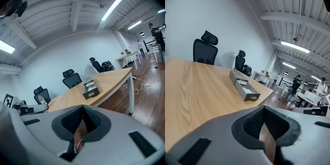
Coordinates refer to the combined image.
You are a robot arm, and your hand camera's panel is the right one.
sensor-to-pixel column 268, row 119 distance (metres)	0.1
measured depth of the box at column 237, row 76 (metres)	0.5
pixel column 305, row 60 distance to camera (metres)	2.5
